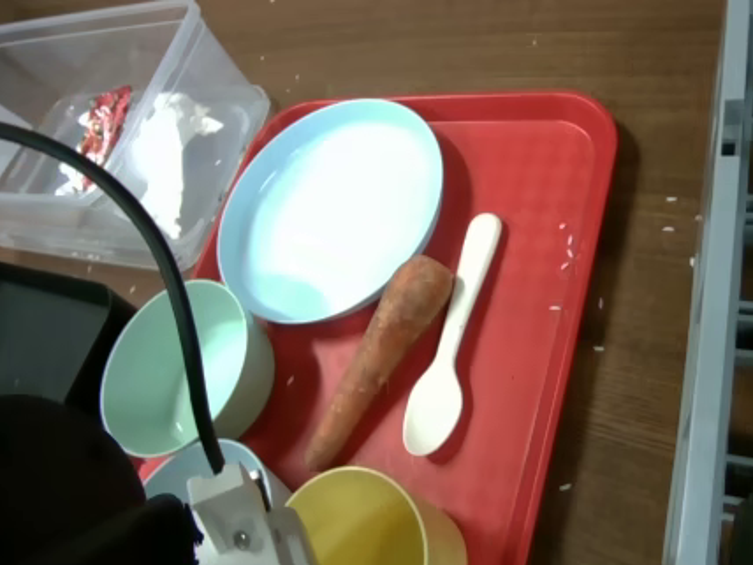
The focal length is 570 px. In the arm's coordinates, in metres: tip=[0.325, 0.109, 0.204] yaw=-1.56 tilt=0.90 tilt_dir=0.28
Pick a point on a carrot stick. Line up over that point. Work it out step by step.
Carrot stick: at (419, 289)
Going straight down, the gripper lands at: (597, 558)
Error right in the picture ~ -0.086 m
Error up in the picture ~ 0.145 m
Picture right, in the arm's axes = (cos(yaw), sin(yaw)) = (cos(-1.56), sin(-1.56)) = (0.011, -1.000)
Picture up, in the arm's axes = (-sin(yaw), cos(yaw)) = (1.000, 0.011)
Move = error right * picture right + error up * picture up = -0.086 * (0.011, -1.000) + 0.145 * (1.000, 0.011) = (0.144, 0.088) m
New position = tip + move = (0.325, 0.109) + (0.144, 0.088) = (0.469, 0.197) m
Length of the move = sqrt(0.144**2 + 0.088**2) = 0.169 m
Lined up before the move (within 0.02 m)? 0.169 >= 0.02, so no
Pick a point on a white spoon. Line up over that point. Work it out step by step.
White spoon: at (435, 403)
Going straight down, the gripper lands at: (597, 558)
Error right in the picture ~ -0.084 m
Error up in the picture ~ 0.083 m
Picture right, in the arm's axes = (cos(yaw), sin(yaw)) = (cos(-1.56), sin(-1.56)) = (0.011, -1.000)
Picture up, in the arm's axes = (-sin(yaw), cos(yaw)) = (1.000, 0.011)
Move = error right * picture right + error up * picture up = -0.084 * (0.011, -1.000) + 0.083 * (1.000, 0.011) = (0.082, 0.085) m
New position = tip + move = (0.325, 0.109) + (0.082, 0.085) = (0.407, 0.194) m
Length of the move = sqrt(0.082**2 + 0.085**2) = 0.118 m
Lined up before the move (within 0.02 m)? 0.118 >= 0.02, so no
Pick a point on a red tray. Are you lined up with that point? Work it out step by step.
Red tray: at (528, 143)
Going straight down, the gripper lands at: (597, 558)
Error right in the picture ~ -0.022 m
Error up in the picture ~ 0.261 m
Picture right, in the arm's axes = (cos(yaw), sin(yaw)) = (cos(-1.56), sin(-1.56)) = (0.011, -1.000)
Picture up, in the arm's axes = (-sin(yaw), cos(yaw)) = (1.000, 0.011)
Move = error right * picture right + error up * picture up = -0.022 * (0.011, -1.000) + 0.261 * (1.000, 0.011) = (0.261, 0.025) m
New position = tip + move = (0.325, 0.109) + (0.261, 0.025) = (0.586, 0.134) m
Length of the move = sqrt(0.261**2 + 0.025**2) = 0.262 m
Lined up (within 0.02 m)? 0.262 >= 0.02, so no
